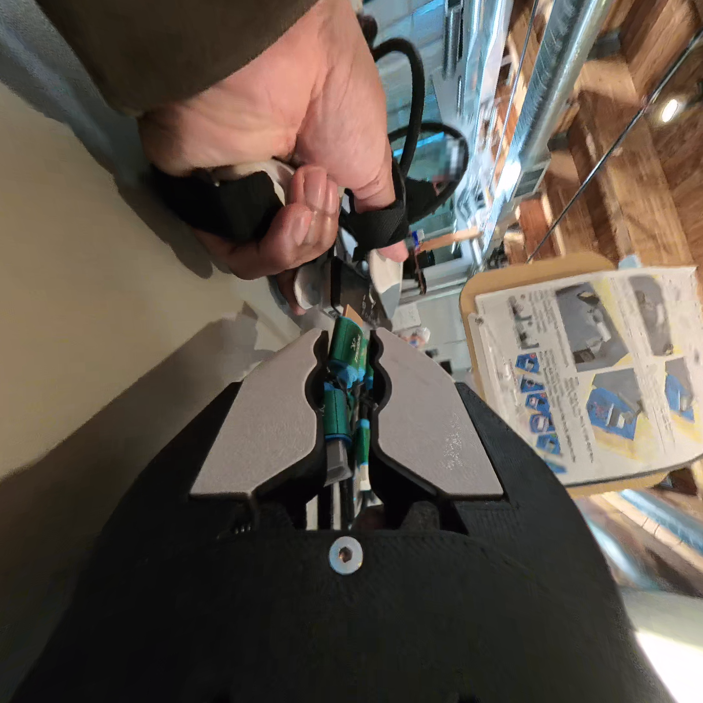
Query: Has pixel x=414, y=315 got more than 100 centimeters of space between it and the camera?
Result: yes
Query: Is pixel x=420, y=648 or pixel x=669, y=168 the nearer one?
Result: That would be pixel x=420, y=648.
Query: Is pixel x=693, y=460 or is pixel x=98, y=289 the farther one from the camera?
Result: Looks like pixel x=693, y=460.
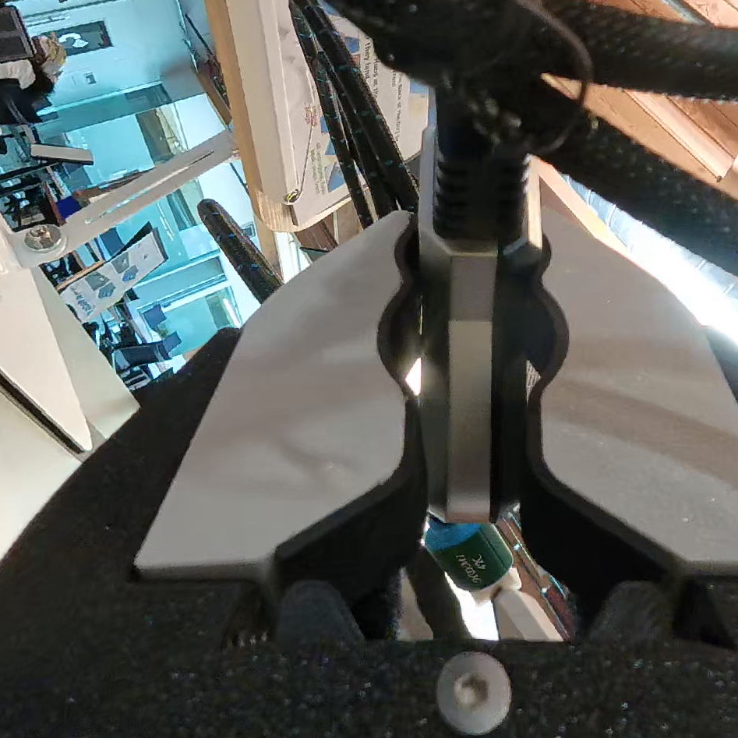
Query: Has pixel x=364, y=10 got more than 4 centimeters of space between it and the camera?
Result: yes
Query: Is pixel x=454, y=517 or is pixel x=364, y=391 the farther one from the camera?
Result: Looks like pixel x=454, y=517.
